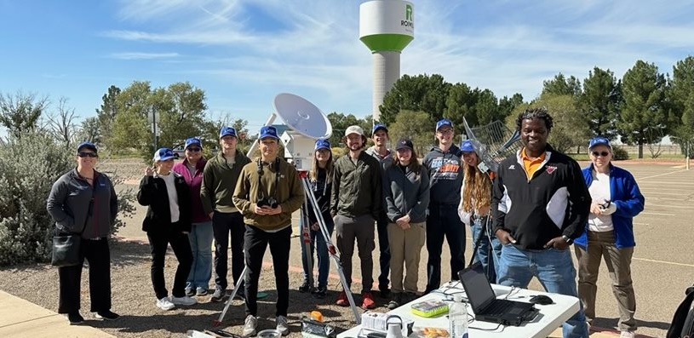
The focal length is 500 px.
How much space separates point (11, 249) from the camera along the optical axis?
24.9ft

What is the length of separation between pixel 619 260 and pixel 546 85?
6433 centimetres

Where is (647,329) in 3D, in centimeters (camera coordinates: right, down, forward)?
(299, 159, 498)

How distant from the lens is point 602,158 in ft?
15.6

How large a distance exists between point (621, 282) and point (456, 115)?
167 ft

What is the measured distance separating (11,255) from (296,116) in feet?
17.5

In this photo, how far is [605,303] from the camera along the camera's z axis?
5.79m

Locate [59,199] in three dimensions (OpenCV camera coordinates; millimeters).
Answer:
(-3012, 321, 5246)

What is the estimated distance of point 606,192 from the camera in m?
4.77

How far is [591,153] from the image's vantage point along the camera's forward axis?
4.78m

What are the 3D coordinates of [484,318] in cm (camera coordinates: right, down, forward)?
(83, 90, 302)

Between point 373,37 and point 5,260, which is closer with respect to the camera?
point 5,260

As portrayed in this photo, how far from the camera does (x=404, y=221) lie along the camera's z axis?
5812mm

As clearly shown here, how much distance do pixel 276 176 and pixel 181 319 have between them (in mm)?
1958

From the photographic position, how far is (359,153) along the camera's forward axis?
6.00 meters

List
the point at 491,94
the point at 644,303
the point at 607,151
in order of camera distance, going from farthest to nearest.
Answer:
the point at 491,94, the point at 644,303, the point at 607,151

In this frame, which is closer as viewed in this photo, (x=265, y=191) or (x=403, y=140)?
(x=265, y=191)

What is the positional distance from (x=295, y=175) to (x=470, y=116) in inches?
2062

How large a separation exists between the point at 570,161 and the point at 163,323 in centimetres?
434

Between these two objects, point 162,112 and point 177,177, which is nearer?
point 177,177

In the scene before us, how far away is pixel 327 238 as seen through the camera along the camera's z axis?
5477 mm

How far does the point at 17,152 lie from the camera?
8406mm

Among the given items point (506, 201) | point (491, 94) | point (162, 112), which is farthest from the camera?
point (491, 94)
